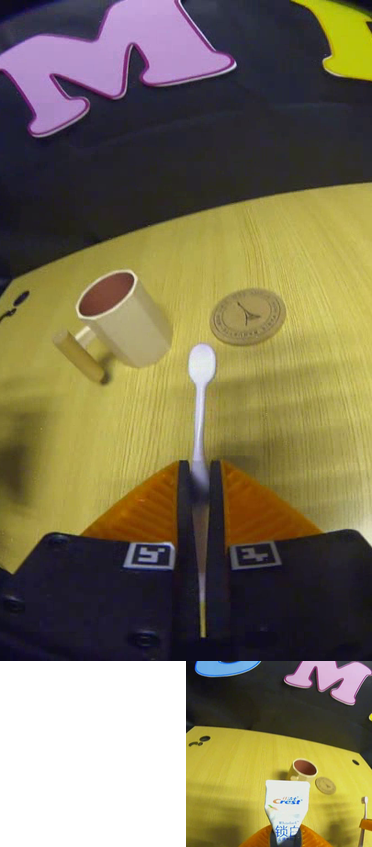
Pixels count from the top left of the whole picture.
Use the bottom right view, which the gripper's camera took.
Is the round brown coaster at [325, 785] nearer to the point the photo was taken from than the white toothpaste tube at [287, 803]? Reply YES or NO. NO
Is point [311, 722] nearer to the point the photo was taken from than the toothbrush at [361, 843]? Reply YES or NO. NO
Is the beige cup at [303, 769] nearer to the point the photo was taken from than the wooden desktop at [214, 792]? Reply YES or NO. NO
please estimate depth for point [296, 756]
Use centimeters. It's 54.9 centimeters away.
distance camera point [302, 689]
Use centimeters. That's 46.6 centimeters.
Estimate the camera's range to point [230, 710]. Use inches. About 21.1 inches.
